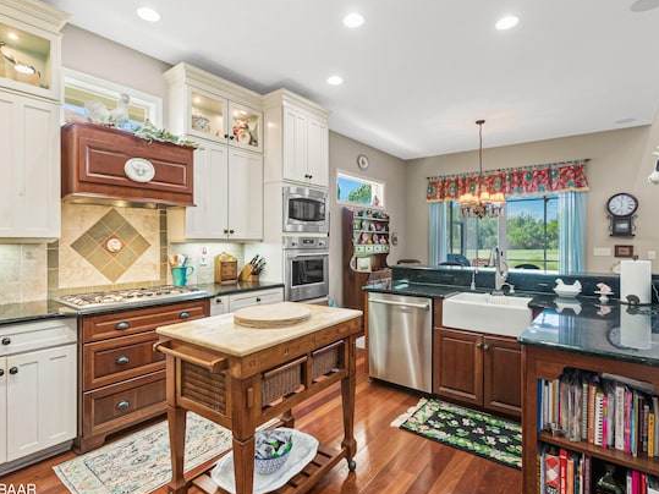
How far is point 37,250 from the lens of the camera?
8.30ft

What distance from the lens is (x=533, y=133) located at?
5.34 meters

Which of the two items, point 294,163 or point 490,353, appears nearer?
point 490,353

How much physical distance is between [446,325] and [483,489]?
3.86ft

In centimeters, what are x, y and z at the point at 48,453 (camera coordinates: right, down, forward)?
(-170, 124, 215)

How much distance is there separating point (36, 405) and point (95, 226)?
1328 millimetres

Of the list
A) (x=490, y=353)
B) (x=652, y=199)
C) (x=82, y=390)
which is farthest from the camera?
(x=652, y=199)

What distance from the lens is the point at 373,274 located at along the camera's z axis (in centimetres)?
522

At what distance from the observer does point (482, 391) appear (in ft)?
8.89

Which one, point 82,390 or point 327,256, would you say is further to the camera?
point 327,256

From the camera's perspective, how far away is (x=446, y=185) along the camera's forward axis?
21.4ft

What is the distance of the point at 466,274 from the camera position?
130 inches

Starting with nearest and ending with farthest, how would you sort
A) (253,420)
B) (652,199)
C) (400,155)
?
(253,420) < (652,199) < (400,155)

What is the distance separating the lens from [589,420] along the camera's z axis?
151 centimetres

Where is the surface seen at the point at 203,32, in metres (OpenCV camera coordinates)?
(-0.96, -1.64, 2.78)

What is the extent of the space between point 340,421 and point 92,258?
227 centimetres

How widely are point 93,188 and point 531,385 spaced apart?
2.84 m

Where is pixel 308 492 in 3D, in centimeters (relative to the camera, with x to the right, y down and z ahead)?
(-11, 130, 189)

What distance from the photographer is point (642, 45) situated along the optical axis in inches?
116

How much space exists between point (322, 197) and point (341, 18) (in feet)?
5.97

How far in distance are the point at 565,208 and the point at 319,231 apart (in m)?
3.99

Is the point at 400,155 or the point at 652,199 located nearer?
the point at 652,199

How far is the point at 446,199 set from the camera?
6.51 m
